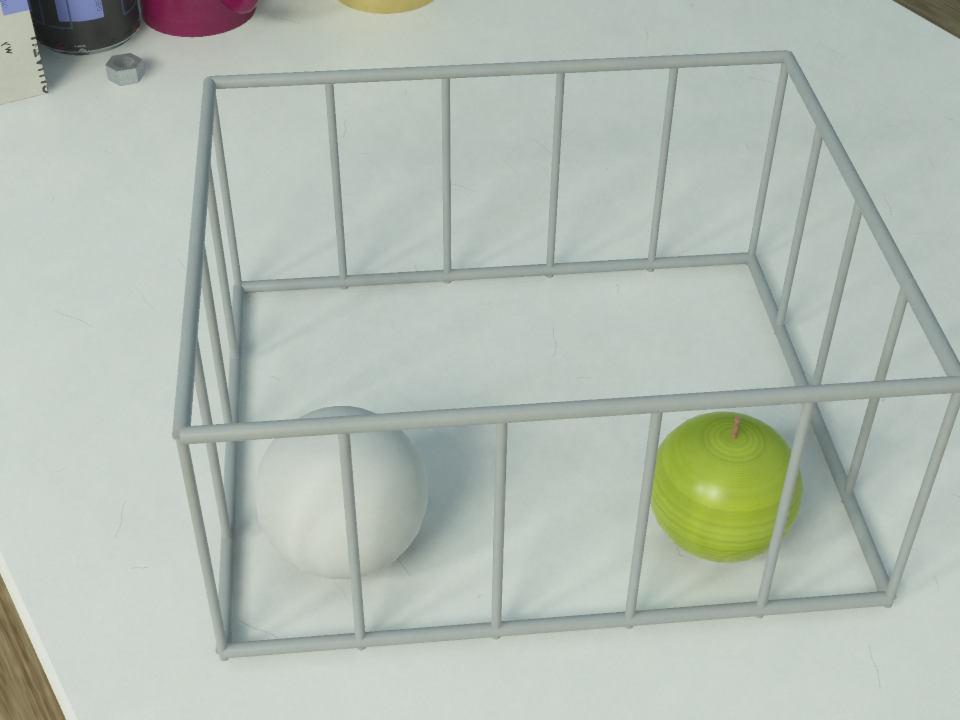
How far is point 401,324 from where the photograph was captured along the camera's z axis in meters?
0.655

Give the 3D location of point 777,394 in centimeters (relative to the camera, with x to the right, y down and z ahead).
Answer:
(9.7, 1.1, 44.6)

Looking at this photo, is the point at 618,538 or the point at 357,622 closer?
the point at 357,622

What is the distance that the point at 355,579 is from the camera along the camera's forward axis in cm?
48.7

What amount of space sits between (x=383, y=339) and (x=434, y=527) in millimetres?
120

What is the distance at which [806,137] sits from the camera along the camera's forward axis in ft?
2.556

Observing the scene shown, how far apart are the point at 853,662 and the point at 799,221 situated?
19.8cm

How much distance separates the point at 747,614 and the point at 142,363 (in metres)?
0.297

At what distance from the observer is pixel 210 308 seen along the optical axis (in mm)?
535

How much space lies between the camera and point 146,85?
81.5cm

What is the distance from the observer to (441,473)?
0.583m

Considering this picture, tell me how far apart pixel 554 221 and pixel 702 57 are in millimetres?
106

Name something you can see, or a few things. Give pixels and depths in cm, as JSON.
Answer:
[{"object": "nut", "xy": [125, 69], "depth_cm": 80.8}]

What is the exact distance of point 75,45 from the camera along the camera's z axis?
0.831 meters

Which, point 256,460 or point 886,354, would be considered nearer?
point 886,354

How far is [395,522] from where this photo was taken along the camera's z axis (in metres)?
0.506

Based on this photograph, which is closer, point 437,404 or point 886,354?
point 886,354

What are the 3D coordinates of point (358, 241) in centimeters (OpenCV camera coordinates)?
(-6.3, -6.1, 70.3)
